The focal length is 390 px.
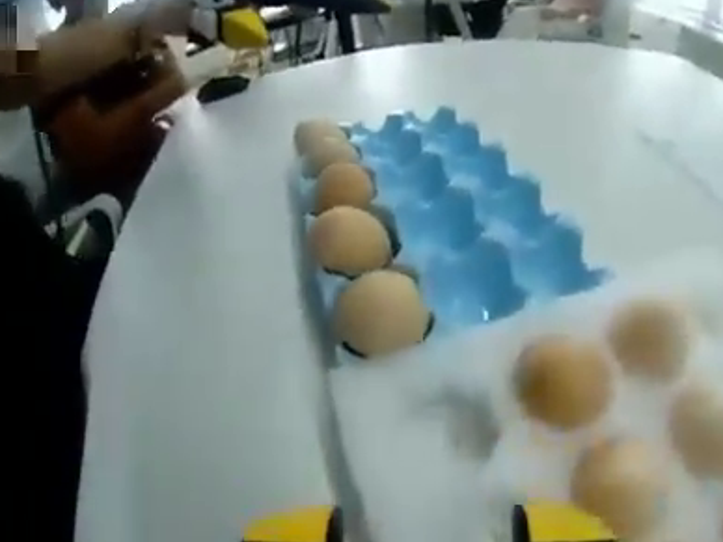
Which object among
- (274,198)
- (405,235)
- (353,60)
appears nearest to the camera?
(405,235)

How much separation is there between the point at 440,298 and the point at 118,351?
22.0 centimetres

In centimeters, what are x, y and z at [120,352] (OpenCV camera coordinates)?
(-17.0, 4.9, 23.1)

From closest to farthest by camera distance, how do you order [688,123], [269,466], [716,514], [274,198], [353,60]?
[716,514] < [269,466] < [274,198] < [688,123] < [353,60]

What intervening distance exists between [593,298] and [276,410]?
0.163 m

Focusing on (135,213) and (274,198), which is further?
(135,213)

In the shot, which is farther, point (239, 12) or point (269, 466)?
point (239, 12)

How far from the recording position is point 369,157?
0.871 feet

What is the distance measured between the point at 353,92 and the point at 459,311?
0.413 meters

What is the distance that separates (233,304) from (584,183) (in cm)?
27.6

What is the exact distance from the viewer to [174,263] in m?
0.285

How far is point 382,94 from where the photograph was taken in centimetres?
46.4

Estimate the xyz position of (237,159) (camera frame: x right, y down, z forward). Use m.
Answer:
(-0.135, -0.121, 0.395)

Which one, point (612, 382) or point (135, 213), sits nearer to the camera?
point (612, 382)

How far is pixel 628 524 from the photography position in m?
0.086

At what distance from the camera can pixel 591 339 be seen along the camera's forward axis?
146 mm

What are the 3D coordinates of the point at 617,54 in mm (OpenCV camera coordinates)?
(513, -496, 616)

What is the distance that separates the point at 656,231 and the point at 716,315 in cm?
10.0

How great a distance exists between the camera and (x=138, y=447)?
0.177 m

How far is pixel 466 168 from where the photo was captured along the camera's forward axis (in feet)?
0.865

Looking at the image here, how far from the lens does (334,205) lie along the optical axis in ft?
0.737

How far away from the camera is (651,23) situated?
2067mm

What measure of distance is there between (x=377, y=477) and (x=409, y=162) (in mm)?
209
